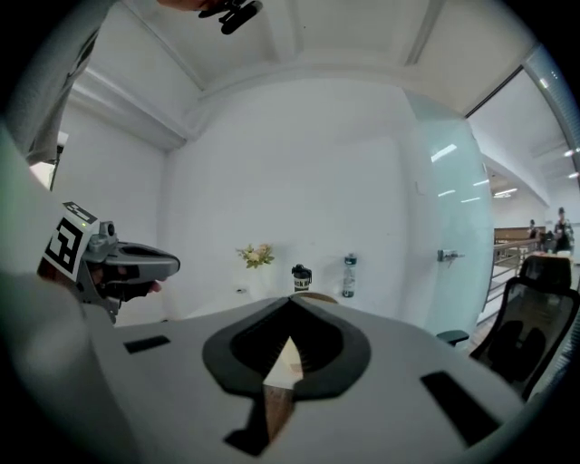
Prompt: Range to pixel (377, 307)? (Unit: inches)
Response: 29.5 inches

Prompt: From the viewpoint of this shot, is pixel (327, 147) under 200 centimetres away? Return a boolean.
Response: true

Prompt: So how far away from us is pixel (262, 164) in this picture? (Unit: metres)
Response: 0.901 metres

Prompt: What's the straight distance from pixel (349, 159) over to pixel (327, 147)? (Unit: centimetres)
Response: 16.7 centimetres

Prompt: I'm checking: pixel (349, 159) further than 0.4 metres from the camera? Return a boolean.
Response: true

